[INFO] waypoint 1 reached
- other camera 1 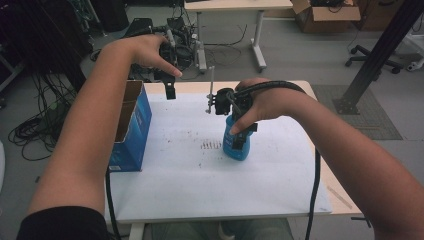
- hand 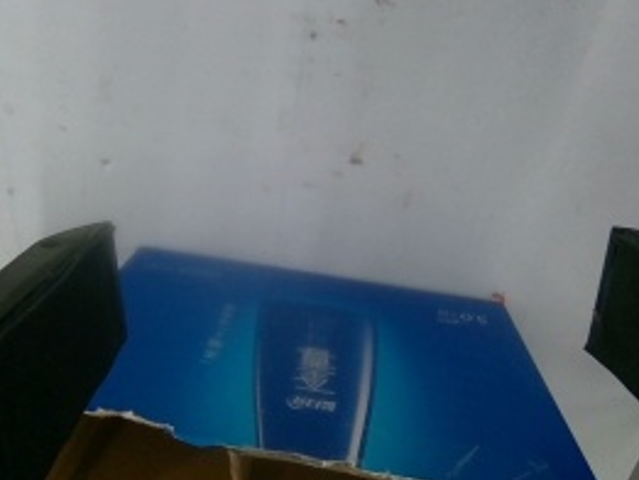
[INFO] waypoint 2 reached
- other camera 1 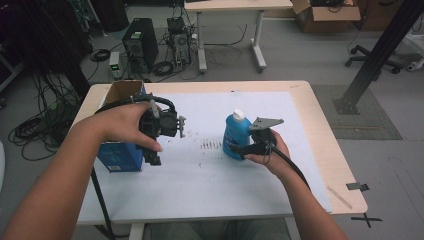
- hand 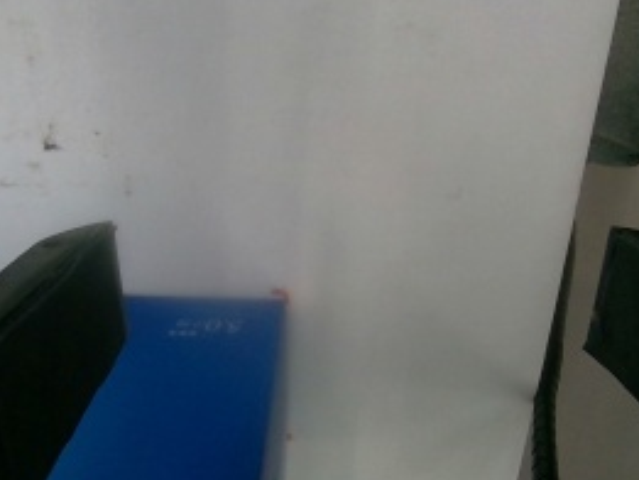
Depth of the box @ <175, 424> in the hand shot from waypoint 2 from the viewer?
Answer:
approx. 0.192 m
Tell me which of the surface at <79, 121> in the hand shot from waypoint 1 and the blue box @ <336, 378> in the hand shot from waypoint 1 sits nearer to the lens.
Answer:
the blue box @ <336, 378> in the hand shot from waypoint 1
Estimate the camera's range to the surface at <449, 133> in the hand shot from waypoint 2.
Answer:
approx. 0.250 m
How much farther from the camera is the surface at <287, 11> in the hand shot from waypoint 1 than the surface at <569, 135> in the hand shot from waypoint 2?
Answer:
0.039 m
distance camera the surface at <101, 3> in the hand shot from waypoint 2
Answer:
approx. 0.228 m
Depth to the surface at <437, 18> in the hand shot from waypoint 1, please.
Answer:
approx. 0.291 m
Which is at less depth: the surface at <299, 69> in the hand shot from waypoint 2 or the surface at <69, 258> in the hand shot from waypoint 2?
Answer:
the surface at <69, 258> in the hand shot from waypoint 2
